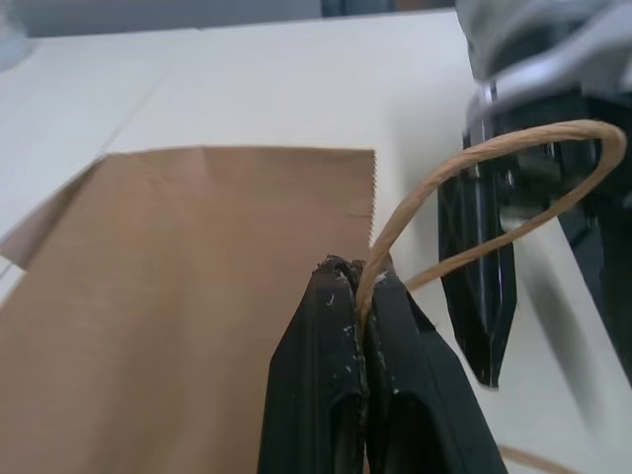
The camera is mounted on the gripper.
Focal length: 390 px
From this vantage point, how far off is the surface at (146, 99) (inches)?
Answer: 17.9 in.
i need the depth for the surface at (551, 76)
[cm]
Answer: 14.1 cm.
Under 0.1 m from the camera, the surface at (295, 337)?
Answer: Yes.
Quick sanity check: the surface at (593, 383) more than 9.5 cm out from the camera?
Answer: Yes.
